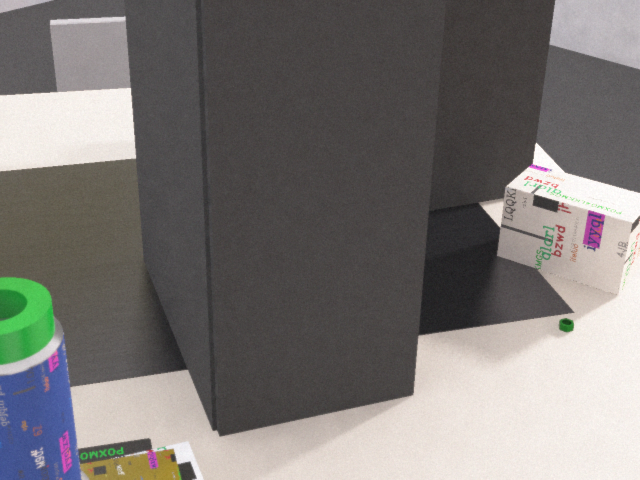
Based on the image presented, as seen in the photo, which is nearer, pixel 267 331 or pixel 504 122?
pixel 267 331

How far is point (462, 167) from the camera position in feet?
3.725

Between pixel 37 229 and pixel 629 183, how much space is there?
254.5cm

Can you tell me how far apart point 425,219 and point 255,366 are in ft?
0.566

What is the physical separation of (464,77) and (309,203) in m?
0.404

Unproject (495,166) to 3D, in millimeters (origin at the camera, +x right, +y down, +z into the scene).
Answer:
(197, -82, 1152)

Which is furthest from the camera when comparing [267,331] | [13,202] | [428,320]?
[13,202]

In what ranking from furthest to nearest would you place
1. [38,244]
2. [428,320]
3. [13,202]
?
[13,202] > [38,244] > [428,320]

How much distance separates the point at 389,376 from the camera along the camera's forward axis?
2.774 ft

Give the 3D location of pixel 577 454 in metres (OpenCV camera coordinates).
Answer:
(0.202, 0.168, 0.806)

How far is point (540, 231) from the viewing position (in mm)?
1027

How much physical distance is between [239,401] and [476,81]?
0.469 metres

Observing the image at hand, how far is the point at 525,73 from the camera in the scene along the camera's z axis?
1107mm

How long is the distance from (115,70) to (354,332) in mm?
3193

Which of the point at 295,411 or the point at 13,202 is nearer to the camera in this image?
the point at 295,411

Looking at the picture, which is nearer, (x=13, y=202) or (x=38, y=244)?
(x=38, y=244)

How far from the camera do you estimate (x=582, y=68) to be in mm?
4199

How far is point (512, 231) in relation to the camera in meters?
1.045

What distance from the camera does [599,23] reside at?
13.961 ft

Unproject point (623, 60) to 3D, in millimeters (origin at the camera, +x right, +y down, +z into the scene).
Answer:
(1252, -741, 4241)

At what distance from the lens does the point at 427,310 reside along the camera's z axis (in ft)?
3.208

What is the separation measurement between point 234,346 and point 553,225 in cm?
39.1

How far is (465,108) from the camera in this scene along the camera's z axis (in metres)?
1.099
